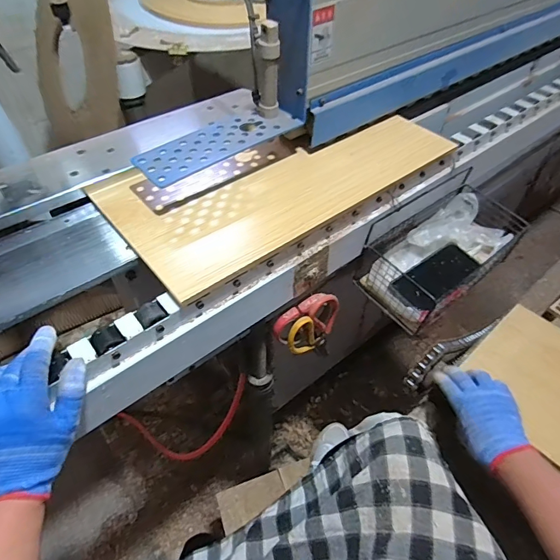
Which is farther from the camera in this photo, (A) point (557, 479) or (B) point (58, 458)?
(A) point (557, 479)

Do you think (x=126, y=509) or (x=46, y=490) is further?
(x=126, y=509)

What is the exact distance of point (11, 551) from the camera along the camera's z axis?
31.5 centimetres

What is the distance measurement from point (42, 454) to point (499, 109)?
886mm

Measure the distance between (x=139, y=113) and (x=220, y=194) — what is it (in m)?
0.588

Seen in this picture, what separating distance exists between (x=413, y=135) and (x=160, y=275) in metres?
0.464

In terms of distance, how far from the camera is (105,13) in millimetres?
916

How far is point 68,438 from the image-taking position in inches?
14.76

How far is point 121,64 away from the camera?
0.945m

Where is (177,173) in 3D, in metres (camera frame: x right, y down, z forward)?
(-0.126, -0.130, 0.512)

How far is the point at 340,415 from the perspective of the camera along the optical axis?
134.6cm

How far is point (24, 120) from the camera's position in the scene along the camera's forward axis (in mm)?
1881

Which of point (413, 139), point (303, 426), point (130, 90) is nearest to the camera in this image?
point (413, 139)

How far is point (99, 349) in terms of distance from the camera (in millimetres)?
416

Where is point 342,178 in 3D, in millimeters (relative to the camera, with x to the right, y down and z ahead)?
(89, -144, 592)

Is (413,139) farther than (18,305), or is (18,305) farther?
(413,139)

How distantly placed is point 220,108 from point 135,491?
103.6 centimetres

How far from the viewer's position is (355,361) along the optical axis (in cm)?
143.4

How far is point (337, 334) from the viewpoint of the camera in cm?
123.0

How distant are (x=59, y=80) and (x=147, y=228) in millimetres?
938

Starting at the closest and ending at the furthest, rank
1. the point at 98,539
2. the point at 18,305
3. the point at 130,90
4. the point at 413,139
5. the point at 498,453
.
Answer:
1. the point at 18,305
2. the point at 498,453
3. the point at 413,139
4. the point at 130,90
5. the point at 98,539

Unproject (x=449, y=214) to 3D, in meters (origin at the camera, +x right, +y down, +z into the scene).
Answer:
(0.297, -0.115, 0.731)

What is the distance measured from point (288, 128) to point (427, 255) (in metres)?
0.326
